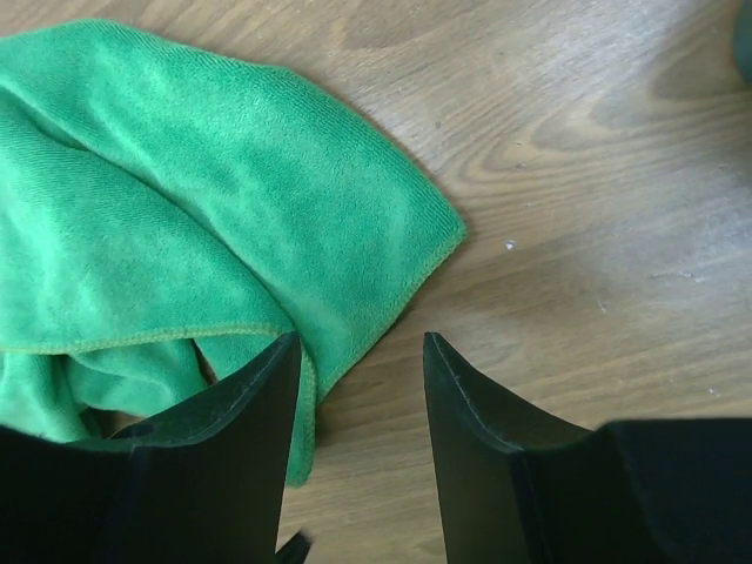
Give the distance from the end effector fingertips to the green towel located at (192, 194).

~123 millimeters

